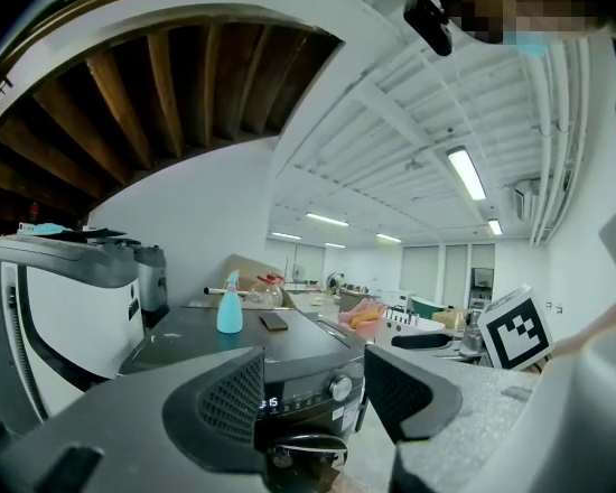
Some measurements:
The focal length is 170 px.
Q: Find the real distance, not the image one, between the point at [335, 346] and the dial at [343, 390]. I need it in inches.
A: 5.5
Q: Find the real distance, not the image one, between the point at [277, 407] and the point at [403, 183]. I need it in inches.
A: 129.1
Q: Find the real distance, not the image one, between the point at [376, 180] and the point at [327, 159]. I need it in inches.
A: 39.4
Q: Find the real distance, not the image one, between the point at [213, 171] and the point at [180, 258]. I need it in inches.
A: 36.1
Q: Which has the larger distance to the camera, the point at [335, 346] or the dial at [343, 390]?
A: point at [335, 346]
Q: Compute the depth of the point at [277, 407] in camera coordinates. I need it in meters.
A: 0.265
